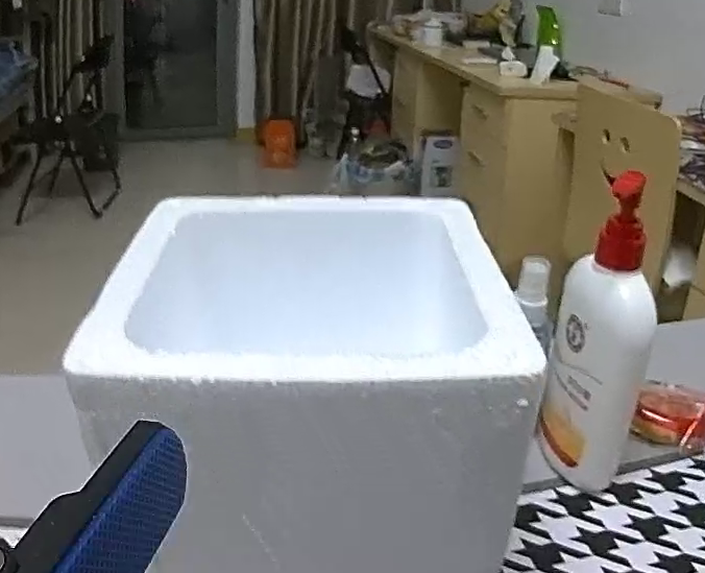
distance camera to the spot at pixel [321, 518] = 0.25 m.
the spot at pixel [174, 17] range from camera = 3.49 m.
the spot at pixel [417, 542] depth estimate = 0.26 m.
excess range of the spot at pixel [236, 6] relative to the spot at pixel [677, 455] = 3.11 m.
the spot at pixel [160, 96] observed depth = 3.69 m.
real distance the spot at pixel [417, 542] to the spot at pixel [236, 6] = 3.75 m.
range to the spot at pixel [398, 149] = 2.64 m.
